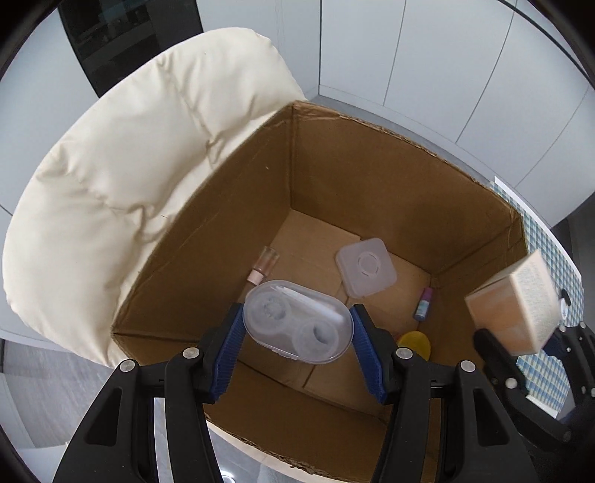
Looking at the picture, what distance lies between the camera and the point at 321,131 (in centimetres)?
22.9

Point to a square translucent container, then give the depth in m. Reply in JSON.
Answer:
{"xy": [366, 267], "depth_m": 0.330}

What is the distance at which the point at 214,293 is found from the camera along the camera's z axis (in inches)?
10.01

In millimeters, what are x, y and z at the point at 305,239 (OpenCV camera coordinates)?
(14, -20, 379)

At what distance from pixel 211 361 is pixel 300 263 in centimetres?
29.4

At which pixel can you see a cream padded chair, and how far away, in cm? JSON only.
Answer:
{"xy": [130, 148], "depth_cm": 18.9}

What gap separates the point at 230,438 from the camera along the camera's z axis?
0.178 meters

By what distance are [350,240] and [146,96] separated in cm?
36.9

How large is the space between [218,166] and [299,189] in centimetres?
18.4

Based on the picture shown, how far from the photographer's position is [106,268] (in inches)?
7.03

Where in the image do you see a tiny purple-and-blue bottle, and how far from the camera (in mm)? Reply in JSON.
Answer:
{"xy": [424, 304], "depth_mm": 319}

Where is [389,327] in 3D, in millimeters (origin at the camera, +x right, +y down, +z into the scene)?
(142, 119, 320)

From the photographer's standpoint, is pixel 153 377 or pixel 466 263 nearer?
pixel 153 377

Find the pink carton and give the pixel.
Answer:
(515, 304)

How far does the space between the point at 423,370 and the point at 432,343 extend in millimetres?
267

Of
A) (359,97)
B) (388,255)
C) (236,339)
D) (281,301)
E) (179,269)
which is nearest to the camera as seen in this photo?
(236,339)

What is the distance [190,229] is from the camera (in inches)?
6.69

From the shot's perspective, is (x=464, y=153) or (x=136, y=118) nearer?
(x=136, y=118)

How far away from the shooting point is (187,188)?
281 millimetres

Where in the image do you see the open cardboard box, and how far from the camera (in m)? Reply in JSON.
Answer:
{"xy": [223, 222], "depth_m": 0.214}

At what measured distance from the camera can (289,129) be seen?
0.237 meters

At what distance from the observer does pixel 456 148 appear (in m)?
0.977

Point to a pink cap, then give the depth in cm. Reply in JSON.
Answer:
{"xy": [254, 277], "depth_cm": 33.4}
